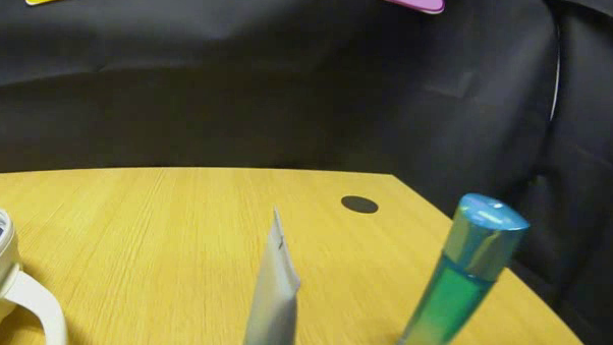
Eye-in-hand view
[request] Is the distance from the camera to the spot at (445,317) greater than the distance to the spot at (171,236)? Write 1 for yes and 0 for no.
[reply] 0
[request] Which is nearer to the camera, would you say: the spot at (385,2) or the spot at (179,213)? Answer in a sentence.
[reply] That would be the spot at (179,213).
[request] Of the two, the spot at (424,5) and the spot at (145,34), which one is farther back? Answer in a sentence.
[reply] The spot at (424,5) is the farther one.
[request] Quick check: how far is the spot at (145,34) from the spot at (424,5)? Tell me briefly.
[reply] Looks like 43.3 centimeters.
[request] How far does the spot at (471,61) lie from the point of view of this shot? Tell me briefly.
[reply] Approximately 50.7 centimeters.
